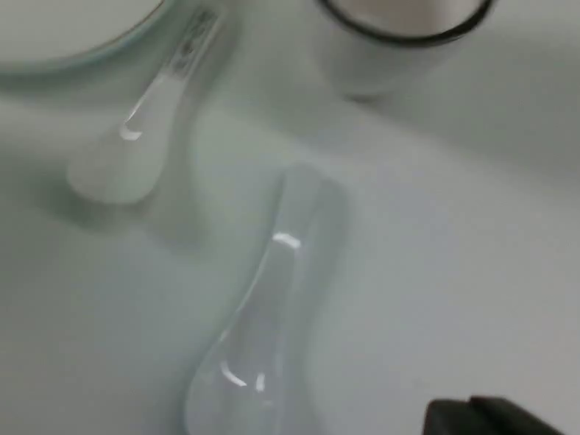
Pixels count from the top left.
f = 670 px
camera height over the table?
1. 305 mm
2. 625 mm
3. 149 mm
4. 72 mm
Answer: 1
